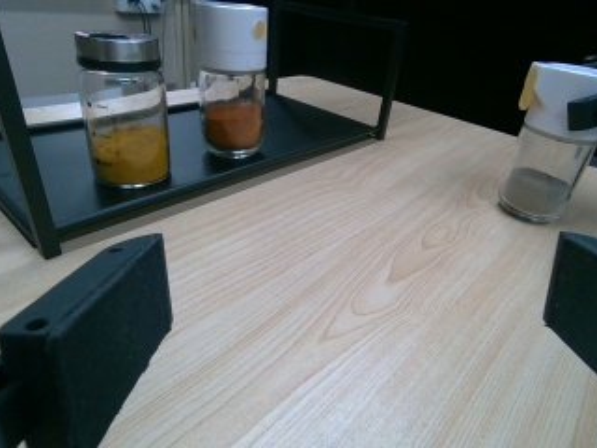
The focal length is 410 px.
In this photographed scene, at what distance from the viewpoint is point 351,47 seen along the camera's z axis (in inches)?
44.40

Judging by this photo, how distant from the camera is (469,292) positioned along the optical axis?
276 mm

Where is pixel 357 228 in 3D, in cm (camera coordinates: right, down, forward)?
(4.9, 0.4, 33.6)

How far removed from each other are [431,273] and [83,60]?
29.2cm

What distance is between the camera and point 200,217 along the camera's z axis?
327 mm

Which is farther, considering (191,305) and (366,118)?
(366,118)

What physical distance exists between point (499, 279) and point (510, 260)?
33 millimetres

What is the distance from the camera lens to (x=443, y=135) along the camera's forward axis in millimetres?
599

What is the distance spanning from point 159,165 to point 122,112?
0.172 feet

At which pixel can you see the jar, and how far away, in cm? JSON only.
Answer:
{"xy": [558, 140], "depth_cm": 33.5}

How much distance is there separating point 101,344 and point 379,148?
1.566 feet

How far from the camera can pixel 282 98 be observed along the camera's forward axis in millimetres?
626

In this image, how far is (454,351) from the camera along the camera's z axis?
0.227 m

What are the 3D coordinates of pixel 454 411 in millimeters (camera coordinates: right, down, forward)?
(76, 91, 193)

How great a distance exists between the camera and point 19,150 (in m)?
0.228

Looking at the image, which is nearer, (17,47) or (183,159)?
(183,159)

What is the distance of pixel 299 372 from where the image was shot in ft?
0.672

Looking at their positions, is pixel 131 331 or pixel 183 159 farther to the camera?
pixel 183 159
